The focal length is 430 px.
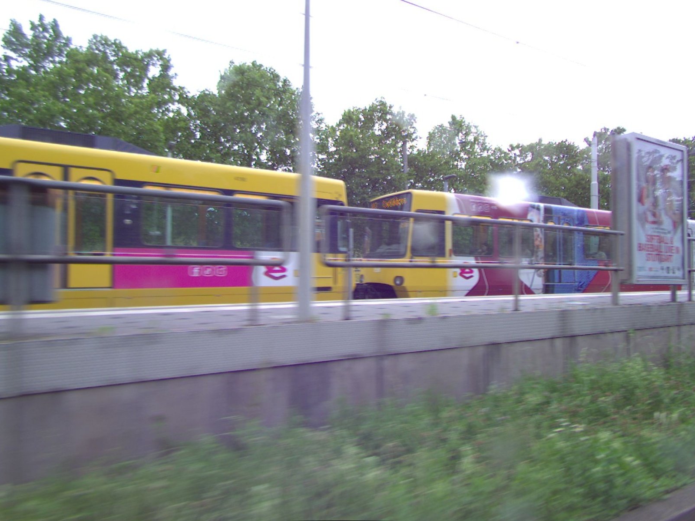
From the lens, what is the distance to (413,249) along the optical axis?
11.2 metres

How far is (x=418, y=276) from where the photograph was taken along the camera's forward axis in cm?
1110

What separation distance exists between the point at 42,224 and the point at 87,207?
0.84ft

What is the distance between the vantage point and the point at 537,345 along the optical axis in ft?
14.5

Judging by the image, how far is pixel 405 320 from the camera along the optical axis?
3573 millimetres

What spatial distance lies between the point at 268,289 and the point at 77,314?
5360 mm

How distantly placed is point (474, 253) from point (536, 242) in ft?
8.43

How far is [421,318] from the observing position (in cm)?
365

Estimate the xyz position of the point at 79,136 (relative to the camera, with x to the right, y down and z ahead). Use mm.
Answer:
(-4870, -2152, 7714)

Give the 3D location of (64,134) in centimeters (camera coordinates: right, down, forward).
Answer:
(-511, -217, 766)

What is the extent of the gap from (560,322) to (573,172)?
146ft

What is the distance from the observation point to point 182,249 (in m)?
8.17

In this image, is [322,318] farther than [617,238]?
No

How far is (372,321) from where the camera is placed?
3438mm

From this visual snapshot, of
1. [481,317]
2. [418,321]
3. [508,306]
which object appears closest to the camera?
[418,321]

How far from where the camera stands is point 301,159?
10.7ft

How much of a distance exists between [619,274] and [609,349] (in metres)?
1.05

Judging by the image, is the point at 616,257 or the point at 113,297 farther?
the point at 113,297

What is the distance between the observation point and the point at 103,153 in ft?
24.8

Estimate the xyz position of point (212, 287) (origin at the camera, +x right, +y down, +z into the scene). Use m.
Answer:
(-2.68, 0.52, 8.43)

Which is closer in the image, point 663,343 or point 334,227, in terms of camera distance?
point 334,227

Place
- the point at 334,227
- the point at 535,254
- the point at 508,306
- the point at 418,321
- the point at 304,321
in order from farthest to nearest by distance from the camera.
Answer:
1. the point at 535,254
2. the point at 508,306
3. the point at 418,321
4. the point at 334,227
5. the point at 304,321

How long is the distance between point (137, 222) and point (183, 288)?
1.43 metres
